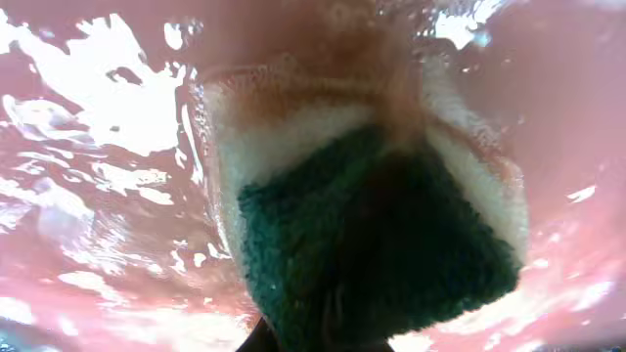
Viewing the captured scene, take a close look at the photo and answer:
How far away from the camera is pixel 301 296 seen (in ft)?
0.213

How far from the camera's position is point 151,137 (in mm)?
64

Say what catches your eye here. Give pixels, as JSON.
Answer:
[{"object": "sponge", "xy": [284, 243]}]

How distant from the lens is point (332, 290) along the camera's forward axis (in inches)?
2.56

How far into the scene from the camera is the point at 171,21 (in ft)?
0.169

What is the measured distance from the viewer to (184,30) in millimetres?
52

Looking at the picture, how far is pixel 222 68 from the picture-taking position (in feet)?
0.185

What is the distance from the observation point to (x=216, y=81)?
58mm
